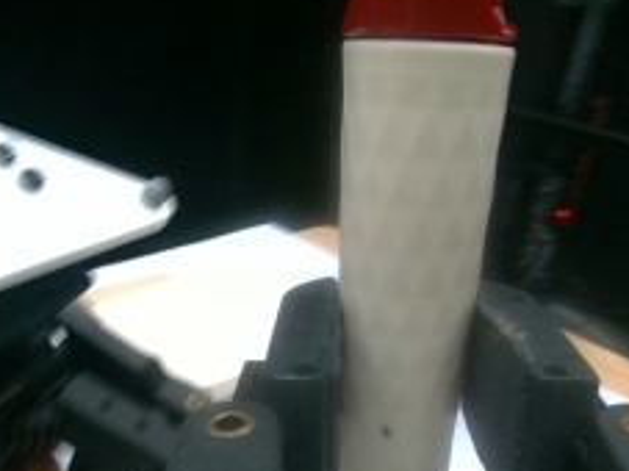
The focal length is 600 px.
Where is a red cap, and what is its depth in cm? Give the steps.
Position in the image: (425, 9)
Edge pixels: (347, 12), (502, 12)
Apparent span = 502 − 347 = 155 px
True span ≈ 2.0 cm
Depth = focal length × true span ÷ apparent span = 600 × 2.0 ÷ 155 = 7.7 cm
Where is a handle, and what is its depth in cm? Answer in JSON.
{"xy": [419, 342], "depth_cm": 9.2}
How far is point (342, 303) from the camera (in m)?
0.097
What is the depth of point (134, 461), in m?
0.156
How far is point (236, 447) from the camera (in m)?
0.068
